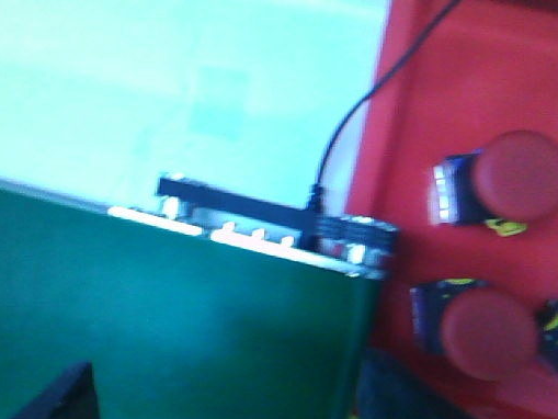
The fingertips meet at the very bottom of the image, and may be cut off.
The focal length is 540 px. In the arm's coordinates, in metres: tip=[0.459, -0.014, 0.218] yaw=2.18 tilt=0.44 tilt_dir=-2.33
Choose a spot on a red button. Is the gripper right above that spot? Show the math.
Red button: at (487, 328)
Going straight down, the gripper lands at: (259, 340)
Offset right in the image ≈ 0.095 m
Offset up in the image ≈ 0.005 m
Image right, in the arm's axes = (cos(yaw), sin(yaw)) = (cos(2.18), sin(2.18)) = (-0.572, 0.820)
Image up, in the arm's axes = (-sin(yaw), cos(yaw)) = (-0.820, -0.572)
Move = offset right × image right + offset up × image up = 0.095 × (-0.572, 0.820) + 0.005 × (-0.820, -0.572) = (-0.058, 0.075) m
New position = tip + move = (0.459, -0.014) + (-0.058, 0.075) = (0.401, 0.061) m
Length of the move = √((-0.058)² + 0.075²) = 0.095 m
Lined up (within 0.02 m)? 0.095 ≥ 0.02, so no
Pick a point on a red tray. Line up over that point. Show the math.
Red tray: at (494, 71)
Going straight down, the gripper lands at: (259, 340)
Offset right in the image ≈ 0.129 m
Offset up in the image ≈ 0.137 m
Image right, in the arm's axes = (cos(yaw), sin(yaw)) = (cos(2.18), sin(2.18)) = (-0.572, 0.820)
Image up, in the arm's axes = (-sin(yaw), cos(yaw)) = (-0.820, -0.572)
Move = offset right × image right + offset up × image up = 0.129 × (-0.572, 0.820) + 0.137 × (-0.820, -0.572) = (-0.186, 0.027) m
New position = tip + move = (0.459, -0.014) + (-0.186, 0.027) = (0.273, 0.013) m
Length of the move = √((-0.186)² + 0.027²) = 0.188 m
Lined up already (within 0.02 m)? 0.188 ≥ 0.02, so no
